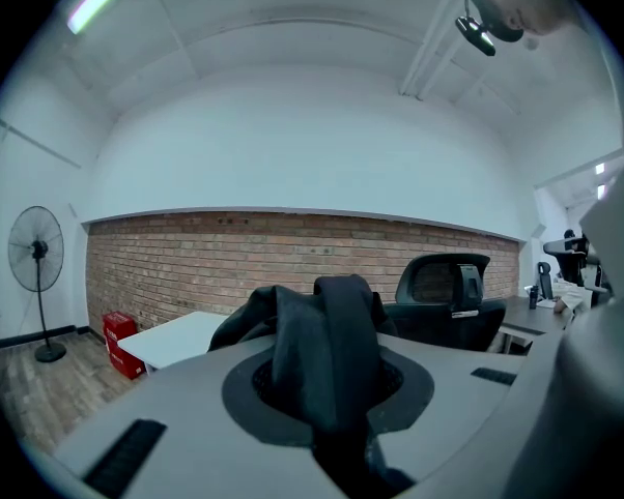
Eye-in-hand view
the point at <379, 192> depth (from camera): 89.5 cm
the point at <397, 309>/the point at <414, 236> farther from lens: the point at <414, 236>
camera depth of the point at <186, 295>: 92.3 cm
distance the point at <397, 309> to the point at <302, 159>: 94.6 cm
which farther the point at <417, 248> vs the point at <418, 262>: the point at <417, 248>
the point at <302, 159> distance from viewpoint: 90.5 cm
